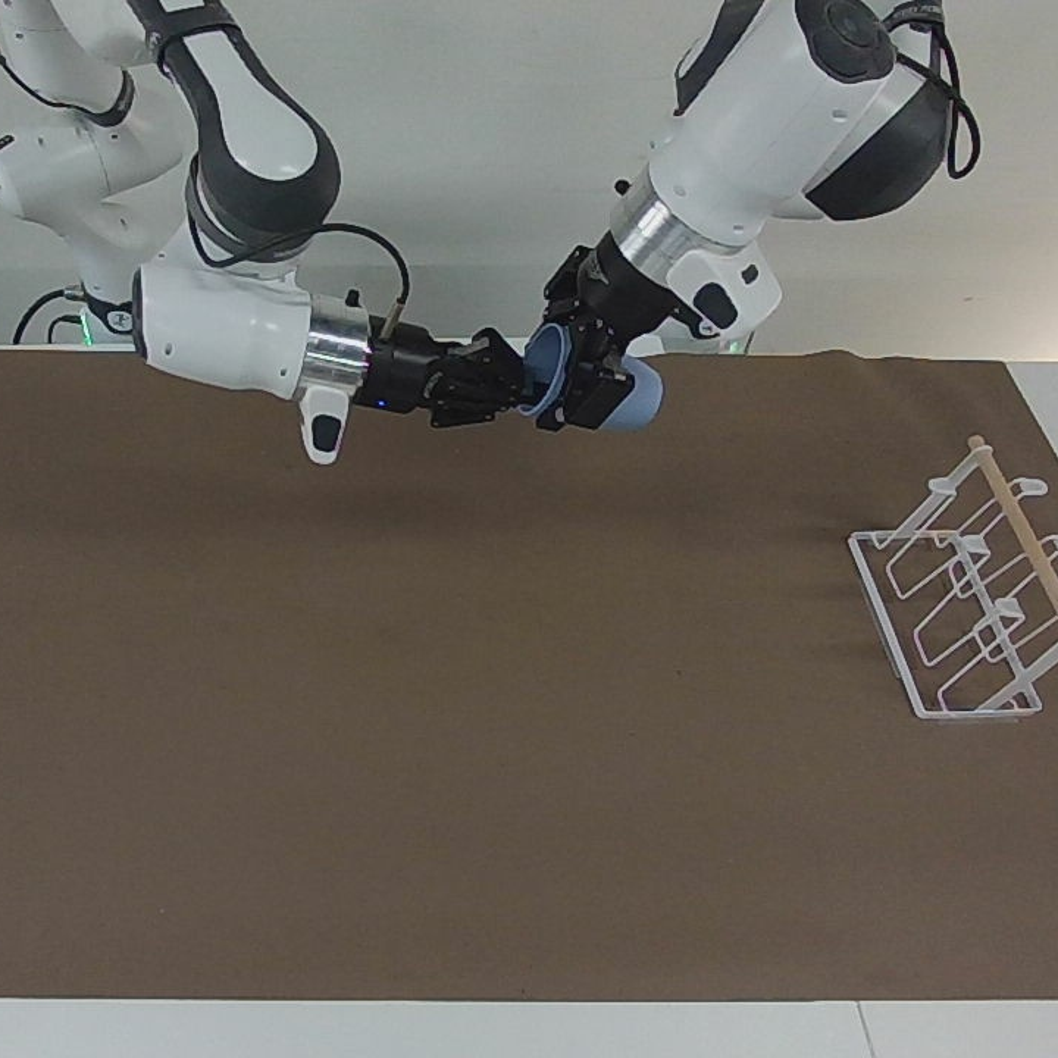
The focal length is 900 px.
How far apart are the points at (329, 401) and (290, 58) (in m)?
1.08
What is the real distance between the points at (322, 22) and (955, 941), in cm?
151.5
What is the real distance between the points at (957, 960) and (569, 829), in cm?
35.4
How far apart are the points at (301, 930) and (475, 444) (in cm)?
60.4
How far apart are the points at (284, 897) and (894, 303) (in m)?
1.89
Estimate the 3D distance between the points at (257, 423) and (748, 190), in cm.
73.7
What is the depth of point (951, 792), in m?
0.90
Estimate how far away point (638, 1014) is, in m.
0.78
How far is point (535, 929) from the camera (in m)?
0.82
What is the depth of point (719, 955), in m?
0.80
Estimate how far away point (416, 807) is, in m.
0.88
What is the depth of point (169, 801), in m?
0.88
